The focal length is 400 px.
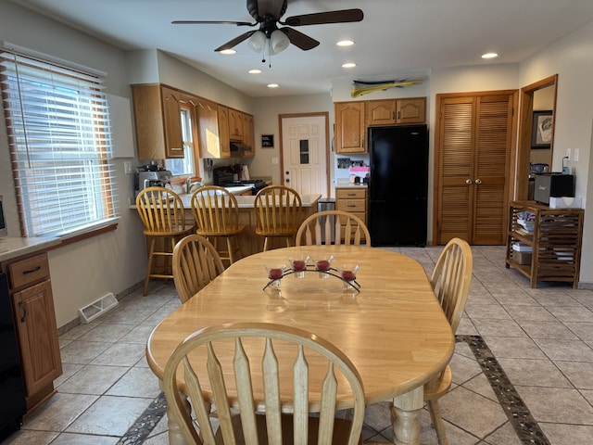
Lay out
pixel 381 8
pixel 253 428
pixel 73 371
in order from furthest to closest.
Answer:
pixel 381 8
pixel 73 371
pixel 253 428

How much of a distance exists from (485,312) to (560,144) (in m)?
1.98

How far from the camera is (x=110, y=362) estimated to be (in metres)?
2.49

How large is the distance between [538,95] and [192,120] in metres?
4.96

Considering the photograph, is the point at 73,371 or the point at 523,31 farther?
the point at 523,31

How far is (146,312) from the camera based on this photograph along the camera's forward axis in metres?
3.29

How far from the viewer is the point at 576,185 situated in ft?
11.8

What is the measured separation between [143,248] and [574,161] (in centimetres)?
420

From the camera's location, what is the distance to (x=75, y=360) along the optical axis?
2.54 meters

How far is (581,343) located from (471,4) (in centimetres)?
243

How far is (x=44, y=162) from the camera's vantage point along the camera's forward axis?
2.83 m

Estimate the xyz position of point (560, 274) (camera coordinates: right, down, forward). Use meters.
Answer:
(2.38, 0.47, 3.59)

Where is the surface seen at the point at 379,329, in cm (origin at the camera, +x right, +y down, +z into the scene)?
(27, 34, 128)

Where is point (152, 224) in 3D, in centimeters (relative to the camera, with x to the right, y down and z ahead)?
(-132, 2, 364)

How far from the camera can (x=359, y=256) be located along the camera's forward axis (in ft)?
7.16

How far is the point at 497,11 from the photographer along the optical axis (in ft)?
9.91

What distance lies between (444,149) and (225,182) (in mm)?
3194

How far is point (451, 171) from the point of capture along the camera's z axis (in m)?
5.25

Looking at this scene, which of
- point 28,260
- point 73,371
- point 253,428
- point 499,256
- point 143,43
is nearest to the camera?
point 253,428

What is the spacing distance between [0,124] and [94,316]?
5.07 feet

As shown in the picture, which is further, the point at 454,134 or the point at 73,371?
the point at 454,134

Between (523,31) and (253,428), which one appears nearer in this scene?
(253,428)

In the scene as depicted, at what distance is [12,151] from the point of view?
8.35 feet
